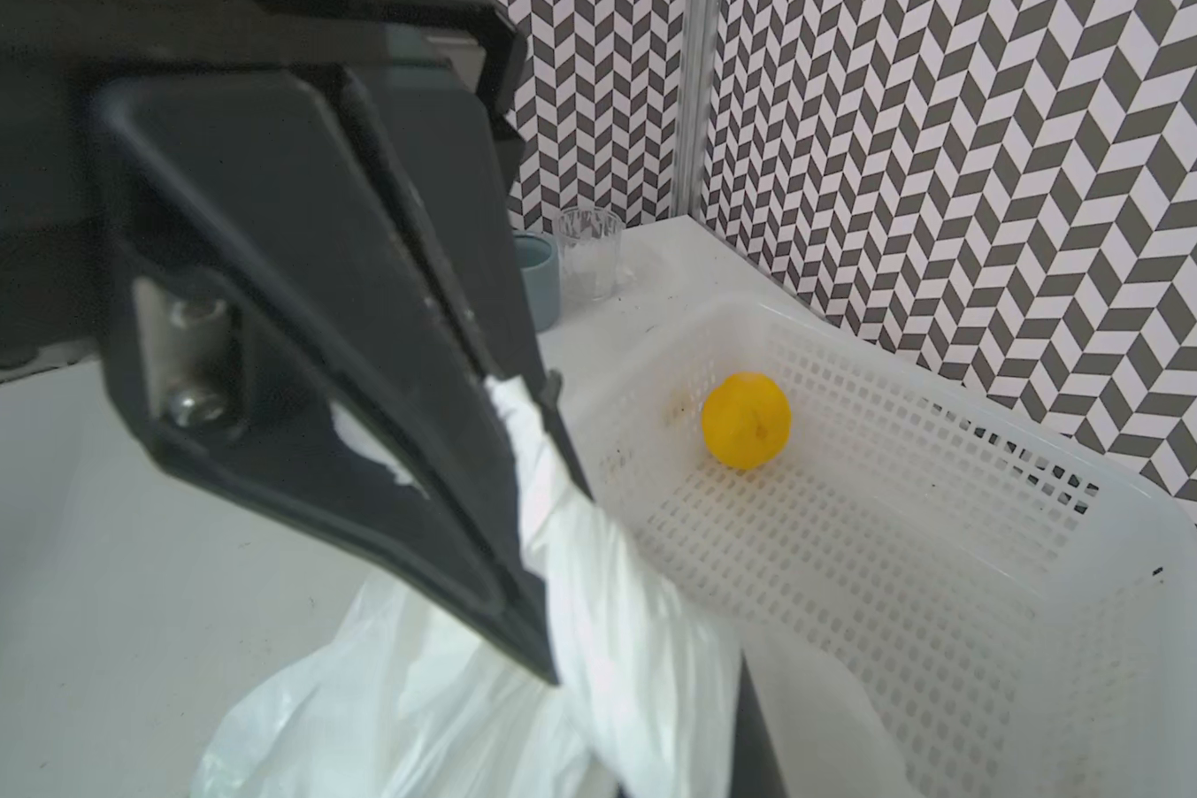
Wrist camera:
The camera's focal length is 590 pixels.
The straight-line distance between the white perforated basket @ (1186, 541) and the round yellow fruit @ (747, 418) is 27.4 cm.
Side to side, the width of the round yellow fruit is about 7.3 cm.
